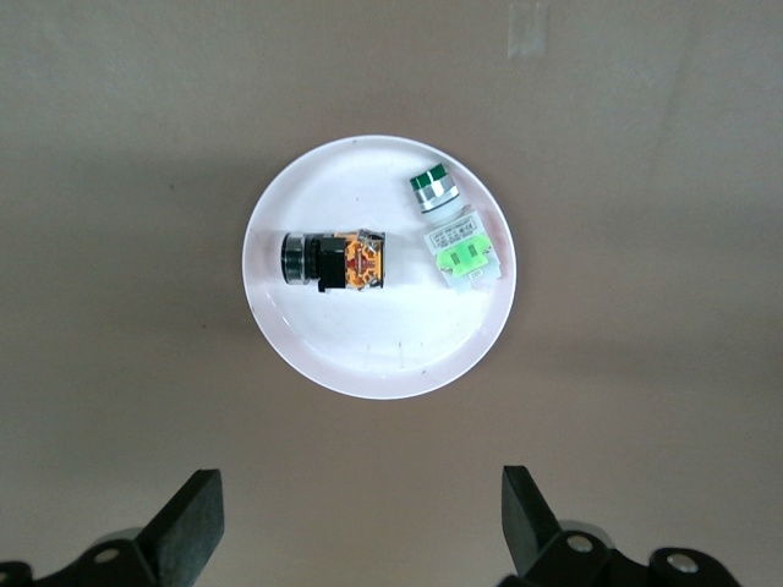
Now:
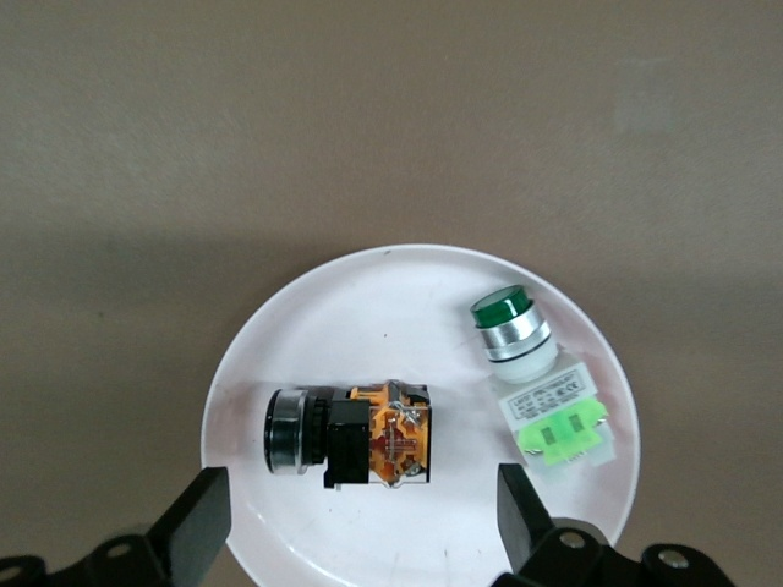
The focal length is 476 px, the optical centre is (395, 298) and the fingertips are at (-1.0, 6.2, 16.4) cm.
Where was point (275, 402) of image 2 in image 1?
[287, 240]
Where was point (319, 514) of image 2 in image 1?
[319, 318]
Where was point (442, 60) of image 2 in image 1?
[391, 5]
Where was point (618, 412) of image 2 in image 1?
[504, 247]
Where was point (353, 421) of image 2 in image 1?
[335, 250]
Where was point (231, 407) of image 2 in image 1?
[260, 246]
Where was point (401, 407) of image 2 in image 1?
[365, 241]
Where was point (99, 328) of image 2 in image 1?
[171, 196]
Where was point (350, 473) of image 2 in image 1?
[334, 281]
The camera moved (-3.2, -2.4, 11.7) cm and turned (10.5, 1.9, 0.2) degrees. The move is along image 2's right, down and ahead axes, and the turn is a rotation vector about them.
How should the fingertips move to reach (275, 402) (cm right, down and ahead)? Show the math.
Same point in image 1: (287, 240)
Lens distortion: small
With the camera's turn undone = (287, 240) rotated by (-10.5, -1.9, -0.2) degrees = (271, 328)
Shift in y = 328 - 402 = -74 px
Pixels from centre = 328 - 298 = 30 px
Depth = (focal length * move down - pixels from centre * move ahead) / shift = (476 * (-2.4) - 30 * 11.7) / (-74) = (-1142.4 - 351) / (-74) = -1493.4 / (-74) = 20.2 cm
Right of the camera = (x - centre x) * depth / focal length = (275 - 395) * 20.2 / 476 = -5.1 cm
Down from the camera = (y - centre y) * depth / focal length = (402 - 298) * 20.2 / 476 = 4.4 cm
From the fingertips = (right, down, depth) - fingertips = (-5.1, 4.4, 20.2) - (-1.0, 6.2, 16.4) = (-4.1, -1.8, 3.8) cm
Would the fingertips close on that exact spot? no
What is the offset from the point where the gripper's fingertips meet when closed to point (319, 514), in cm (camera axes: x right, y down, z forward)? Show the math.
Same point in image 1: (319, 318)
Lens distortion: small
With the camera's turn undone = (319, 318) rotated by (-10.5, -1.9, -0.2) degrees = (301, 408)
Shift in y = 408 - 514 = -106 px
Pixels from centre = 408 - 298 = 110 px
Depth = (focal length * move down - pixels from centre * move ahead) / shift = (476 * (-2.4) - 110 * 11.7) / (-106) = (-1142.4 - 1287) / (-106) = -2429.4 / (-106) = 22.9 cm
Right of the camera = (x - centre x) * depth / focal length = (319 - 395) * 22.9 / 476 = -3.7 cm
Down from the camera = (y - centre y) * depth / focal length = (514 - 298) * 22.9 / 476 = 10.4 cm
From the fingertips = (right, down, depth) - fingertips = (-3.7, 10.4, 22.9) - (-1.0, 6.2, 16.4) = (-2.7, 4.2, 6.5) cm
Would the fingertips close on that exact spot? no
